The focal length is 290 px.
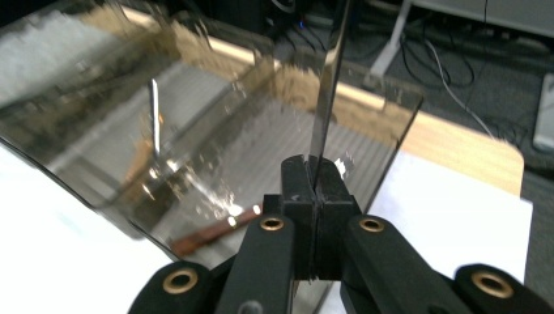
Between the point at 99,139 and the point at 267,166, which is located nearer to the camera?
the point at 267,166

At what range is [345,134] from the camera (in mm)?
354

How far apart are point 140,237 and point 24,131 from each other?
0.571 ft

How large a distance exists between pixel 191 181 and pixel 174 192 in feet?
0.08

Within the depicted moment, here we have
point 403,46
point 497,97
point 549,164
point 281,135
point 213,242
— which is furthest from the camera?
point 403,46

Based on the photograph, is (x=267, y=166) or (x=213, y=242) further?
(x=267, y=166)

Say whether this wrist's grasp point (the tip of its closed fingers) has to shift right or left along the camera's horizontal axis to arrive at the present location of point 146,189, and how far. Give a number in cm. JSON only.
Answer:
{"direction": "left", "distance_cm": 12.6}

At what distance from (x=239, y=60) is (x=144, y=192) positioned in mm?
229

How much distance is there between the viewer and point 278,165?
0.33m

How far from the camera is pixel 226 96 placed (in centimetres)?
30.1

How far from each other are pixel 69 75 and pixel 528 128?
5.261 feet

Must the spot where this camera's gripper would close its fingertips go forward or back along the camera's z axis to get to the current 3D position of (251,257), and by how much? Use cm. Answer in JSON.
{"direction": "back", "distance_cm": 5.3}

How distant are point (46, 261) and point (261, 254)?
0.32 m

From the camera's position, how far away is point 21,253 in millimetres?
279

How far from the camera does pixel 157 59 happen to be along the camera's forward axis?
408mm

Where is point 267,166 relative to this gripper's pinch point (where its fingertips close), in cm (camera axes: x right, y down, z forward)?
(-2.0, 0.5, 21.5)

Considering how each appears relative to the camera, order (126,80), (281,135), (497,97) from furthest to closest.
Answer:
1. (497,97)
2. (126,80)
3. (281,135)

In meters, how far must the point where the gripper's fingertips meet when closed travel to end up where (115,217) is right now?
0.20

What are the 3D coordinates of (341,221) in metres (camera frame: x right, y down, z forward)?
(0.018, 0.018, 0.077)

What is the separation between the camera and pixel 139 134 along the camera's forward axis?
0.36 meters

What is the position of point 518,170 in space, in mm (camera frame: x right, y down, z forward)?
(275, 16, 321)

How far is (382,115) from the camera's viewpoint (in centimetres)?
33.6

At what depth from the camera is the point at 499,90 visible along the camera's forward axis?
1.36 m

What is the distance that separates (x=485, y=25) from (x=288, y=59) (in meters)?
1.86

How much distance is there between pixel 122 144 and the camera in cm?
35.5

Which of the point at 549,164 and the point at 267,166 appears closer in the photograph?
the point at 267,166

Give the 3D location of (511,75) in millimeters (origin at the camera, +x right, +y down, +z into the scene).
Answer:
(1176, -410, 1413)
